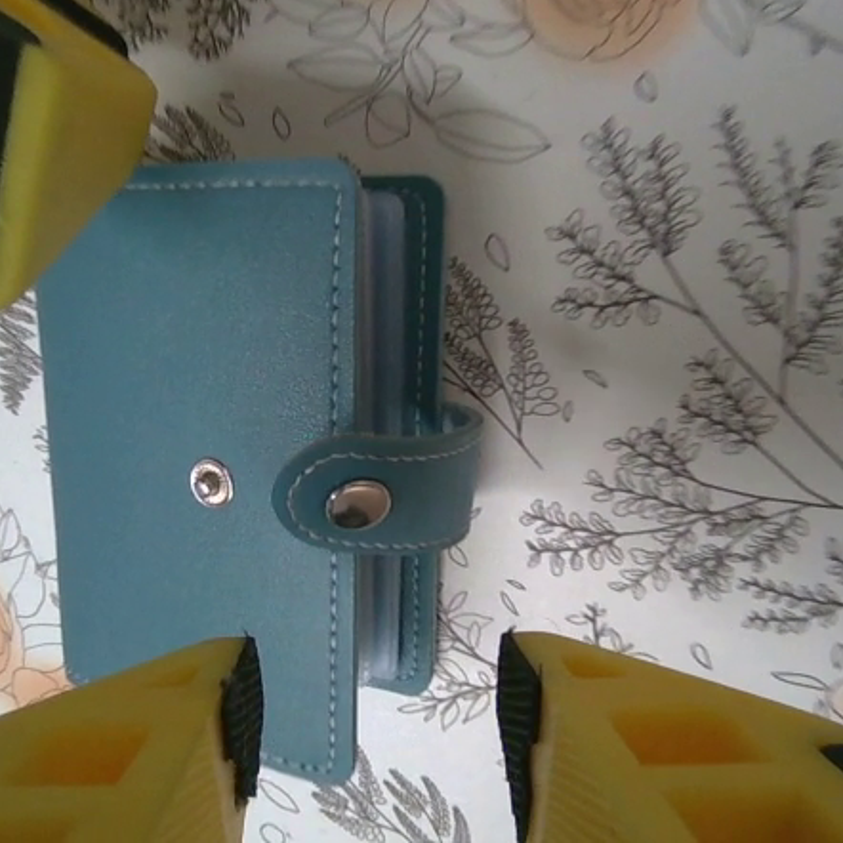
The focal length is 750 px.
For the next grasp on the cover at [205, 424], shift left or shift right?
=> Hmm, left.
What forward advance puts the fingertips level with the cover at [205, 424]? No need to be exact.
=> About 4cm, forward only.
